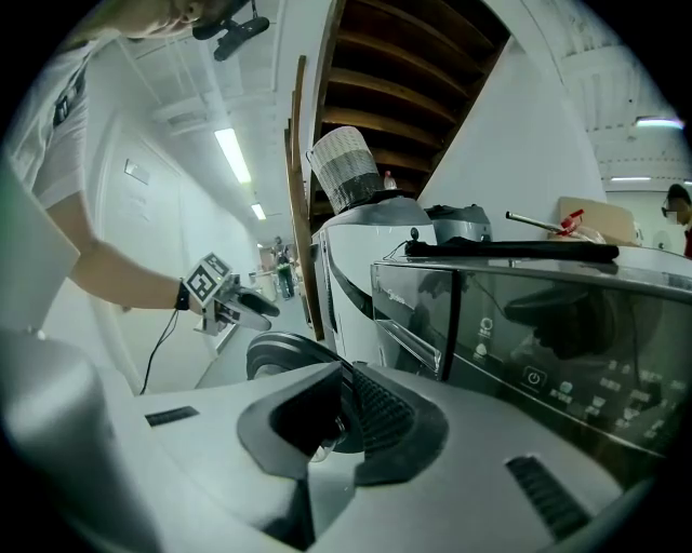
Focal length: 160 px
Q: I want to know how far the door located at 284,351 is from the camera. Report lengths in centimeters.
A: The range from the camera to the door located at 284,351 is 35.3 centimetres.
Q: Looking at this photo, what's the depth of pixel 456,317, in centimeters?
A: The distance from the camera to pixel 456,317 is 14.7 centimetres.
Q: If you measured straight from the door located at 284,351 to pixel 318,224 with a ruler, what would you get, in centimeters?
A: The distance from the door located at 284,351 to pixel 318,224 is 150.5 centimetres.
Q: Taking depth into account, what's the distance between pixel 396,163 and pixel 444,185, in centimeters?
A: Measured point to point, pixel 396,163 and pixel 444,185 are 57.1 centimetres apart.
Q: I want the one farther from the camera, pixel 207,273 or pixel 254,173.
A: Depth comparison of pixel 207,273 and pixel 254,173: the farther is pixel 254,173.
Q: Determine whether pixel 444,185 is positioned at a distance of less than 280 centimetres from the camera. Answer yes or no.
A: yes
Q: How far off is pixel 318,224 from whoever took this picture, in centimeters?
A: The z-distance from the camera to pixel 318,224 is 164.6 centimetres.
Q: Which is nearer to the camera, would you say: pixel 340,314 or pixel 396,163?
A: Of pixel 396,163 and pixel 340,314, the one nearer the lens is pixel 340,314.
